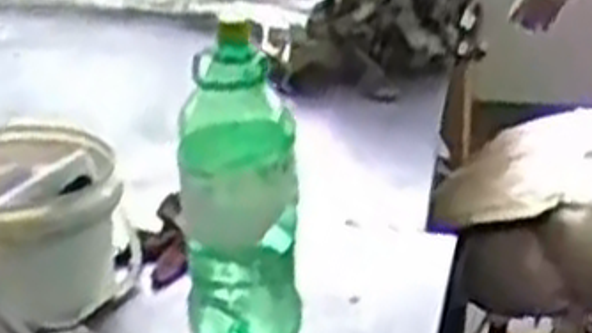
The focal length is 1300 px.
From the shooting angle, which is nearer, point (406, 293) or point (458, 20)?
point (406, 293)

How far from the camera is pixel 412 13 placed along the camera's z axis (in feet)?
7.75

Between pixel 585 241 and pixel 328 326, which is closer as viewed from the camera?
pixel 328 326

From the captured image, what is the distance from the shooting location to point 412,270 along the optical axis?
4.575ft

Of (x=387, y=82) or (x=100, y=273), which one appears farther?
(x=387, y=82)

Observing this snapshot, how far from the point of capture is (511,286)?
190.4cm

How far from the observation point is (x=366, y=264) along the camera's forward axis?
1.40 m

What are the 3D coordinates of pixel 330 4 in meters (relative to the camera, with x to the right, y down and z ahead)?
(0.061, -0.284, 2.290)

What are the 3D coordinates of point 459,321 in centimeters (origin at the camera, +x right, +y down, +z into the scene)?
(24.9, 23.6, 196.2)

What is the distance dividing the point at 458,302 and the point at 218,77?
86.9cm

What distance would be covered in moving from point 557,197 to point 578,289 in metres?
0.14

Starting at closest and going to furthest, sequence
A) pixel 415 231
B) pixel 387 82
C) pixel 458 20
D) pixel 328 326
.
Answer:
1. pixel 328 326
2. pixel 415 231
3. pixel 387 82
4. pixel 458 20

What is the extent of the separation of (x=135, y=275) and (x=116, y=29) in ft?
4.40

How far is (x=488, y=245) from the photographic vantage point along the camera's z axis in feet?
6.18

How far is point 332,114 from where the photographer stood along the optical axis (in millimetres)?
2081

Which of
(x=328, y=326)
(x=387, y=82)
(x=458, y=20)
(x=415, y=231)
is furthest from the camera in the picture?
(x=458, y=20)

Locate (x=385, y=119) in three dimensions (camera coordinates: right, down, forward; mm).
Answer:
(149, -78, 2166)

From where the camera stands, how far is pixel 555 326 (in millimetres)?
1971

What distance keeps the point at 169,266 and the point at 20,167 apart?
0.24 metres

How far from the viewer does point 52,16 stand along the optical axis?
9.139ft

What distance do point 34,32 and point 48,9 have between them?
58 mm

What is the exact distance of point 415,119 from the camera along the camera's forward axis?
222.9cm

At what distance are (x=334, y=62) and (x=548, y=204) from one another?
0.47m
